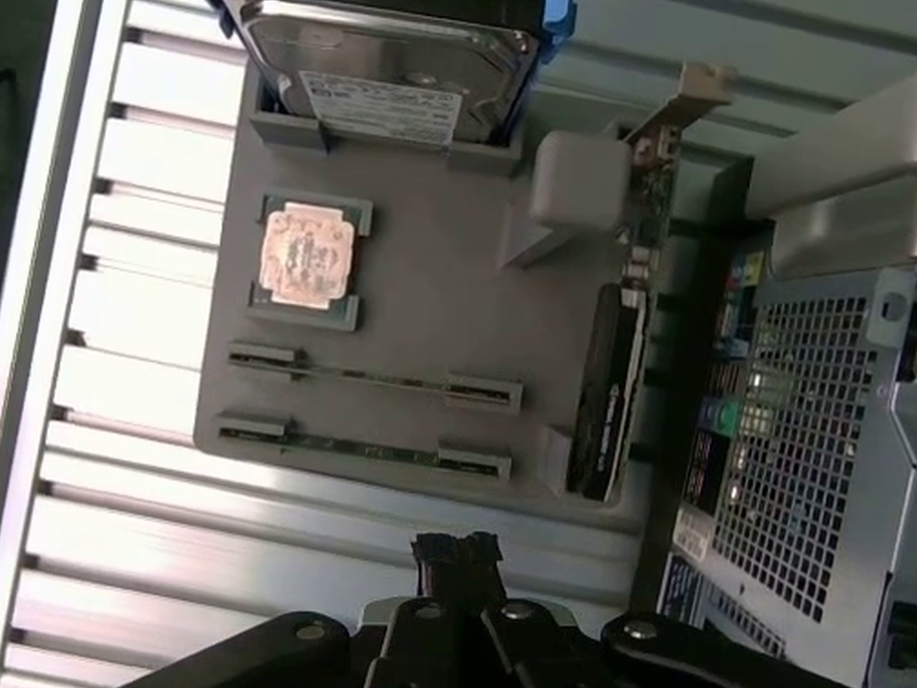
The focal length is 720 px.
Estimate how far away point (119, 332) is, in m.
0.372
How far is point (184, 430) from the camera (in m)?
0.372
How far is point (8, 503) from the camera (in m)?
0.370
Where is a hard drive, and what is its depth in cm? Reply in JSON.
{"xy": [373, 42], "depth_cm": 23.3}
